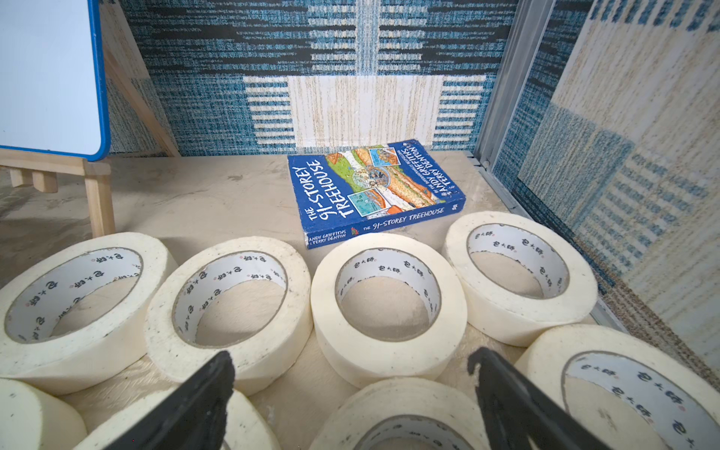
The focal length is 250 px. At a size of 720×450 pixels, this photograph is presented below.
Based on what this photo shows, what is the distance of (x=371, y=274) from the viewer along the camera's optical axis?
0.796 feet

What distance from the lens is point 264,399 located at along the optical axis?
0.17 metres

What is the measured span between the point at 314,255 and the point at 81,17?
289mm

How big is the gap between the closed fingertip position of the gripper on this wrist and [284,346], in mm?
90

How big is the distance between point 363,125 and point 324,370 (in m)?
0.38

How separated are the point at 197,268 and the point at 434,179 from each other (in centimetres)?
27.6

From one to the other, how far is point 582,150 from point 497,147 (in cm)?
16.4

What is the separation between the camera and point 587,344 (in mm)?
166

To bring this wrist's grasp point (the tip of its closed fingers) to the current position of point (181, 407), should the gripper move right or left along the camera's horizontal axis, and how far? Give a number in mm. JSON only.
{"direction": "left", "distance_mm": 48}

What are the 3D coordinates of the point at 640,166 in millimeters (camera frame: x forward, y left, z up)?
(245, -278, 51)

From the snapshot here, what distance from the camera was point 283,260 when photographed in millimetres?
214

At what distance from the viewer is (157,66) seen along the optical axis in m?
0.39

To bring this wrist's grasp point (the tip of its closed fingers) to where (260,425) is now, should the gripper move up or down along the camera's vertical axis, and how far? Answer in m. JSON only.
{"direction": "down", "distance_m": 0.049}

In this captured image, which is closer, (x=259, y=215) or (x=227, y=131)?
(x=259, y=215)

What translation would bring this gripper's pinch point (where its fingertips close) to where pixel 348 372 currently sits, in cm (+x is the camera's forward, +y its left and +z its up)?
(7.4, 0.5, -4.3)

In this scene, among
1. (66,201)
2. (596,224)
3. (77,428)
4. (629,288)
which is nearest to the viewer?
(77,428)

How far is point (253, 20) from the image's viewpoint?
363 millimetres

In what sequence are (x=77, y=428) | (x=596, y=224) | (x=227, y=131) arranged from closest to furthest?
(x=77, y=428) → (x=596, y=224) → (x=227, y=131)

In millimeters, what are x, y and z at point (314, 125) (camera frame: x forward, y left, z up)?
(450, 73, 162)

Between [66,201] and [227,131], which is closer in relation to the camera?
[66,201]

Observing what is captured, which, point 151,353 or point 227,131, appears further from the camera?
point 227,131

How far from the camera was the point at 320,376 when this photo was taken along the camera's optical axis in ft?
0.60

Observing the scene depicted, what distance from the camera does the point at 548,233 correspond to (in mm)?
240

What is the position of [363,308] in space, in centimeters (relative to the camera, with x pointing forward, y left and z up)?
(22.3, -0.7, -7.0)

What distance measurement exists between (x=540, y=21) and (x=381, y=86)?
9.10 inches

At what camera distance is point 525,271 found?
25.5 centimetres

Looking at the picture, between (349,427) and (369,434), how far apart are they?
0.035ft
